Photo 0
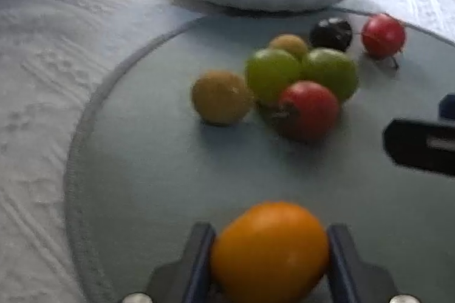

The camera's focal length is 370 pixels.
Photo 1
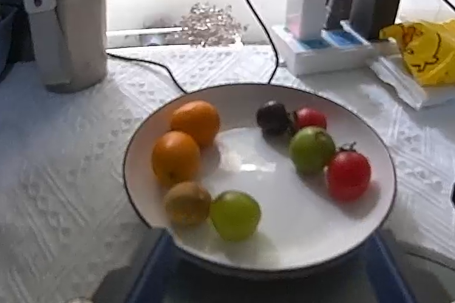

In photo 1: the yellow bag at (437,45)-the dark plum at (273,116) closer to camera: dark plum
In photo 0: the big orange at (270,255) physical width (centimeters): 3.6
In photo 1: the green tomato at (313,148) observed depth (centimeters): 25.0
